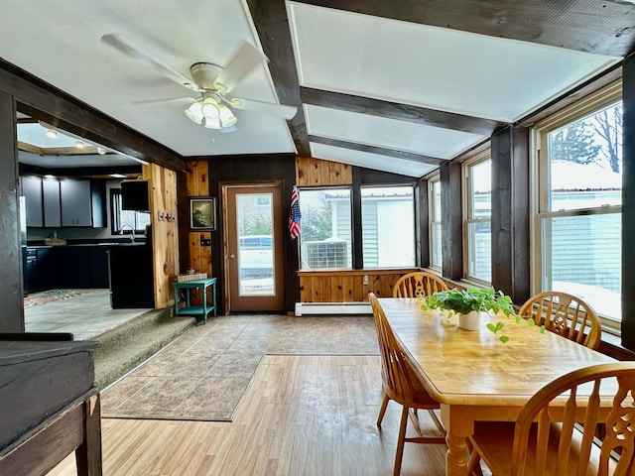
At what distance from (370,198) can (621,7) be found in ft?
11.8

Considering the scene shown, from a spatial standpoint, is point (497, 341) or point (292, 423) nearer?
point (497, 341)

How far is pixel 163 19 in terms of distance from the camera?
63.2 inches

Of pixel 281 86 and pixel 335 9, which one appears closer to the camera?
pixel 335 9

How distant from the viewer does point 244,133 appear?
3613 mm

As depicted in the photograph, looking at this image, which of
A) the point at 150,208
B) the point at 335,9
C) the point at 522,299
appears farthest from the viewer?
the point at 150,208

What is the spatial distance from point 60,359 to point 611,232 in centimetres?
268

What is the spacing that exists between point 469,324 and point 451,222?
207 cm

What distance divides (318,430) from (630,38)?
263 cm

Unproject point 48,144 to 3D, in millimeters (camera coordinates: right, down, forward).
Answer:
(-4091, -1424, 4531)

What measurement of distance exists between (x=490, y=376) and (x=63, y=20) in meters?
2.74

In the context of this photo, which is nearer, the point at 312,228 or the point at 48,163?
the point at 312,228

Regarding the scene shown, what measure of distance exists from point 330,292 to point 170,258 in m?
2.46

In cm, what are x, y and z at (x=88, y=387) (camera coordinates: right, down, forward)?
(-82, 53, 107)

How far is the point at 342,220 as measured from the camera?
4.76 metres

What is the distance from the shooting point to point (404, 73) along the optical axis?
6.52ft

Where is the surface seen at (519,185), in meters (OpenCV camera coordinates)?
(1.58, -0.41, 2.33)

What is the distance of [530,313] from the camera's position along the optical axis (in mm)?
2020

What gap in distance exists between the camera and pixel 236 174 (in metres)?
4.71

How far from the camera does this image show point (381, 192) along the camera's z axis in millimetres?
4770

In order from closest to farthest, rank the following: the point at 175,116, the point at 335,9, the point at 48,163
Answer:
the point at 335,9 → the point at 175,116 → the point at 48,163

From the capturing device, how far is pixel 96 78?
88.3 inches

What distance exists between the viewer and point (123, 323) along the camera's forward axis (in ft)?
11.1
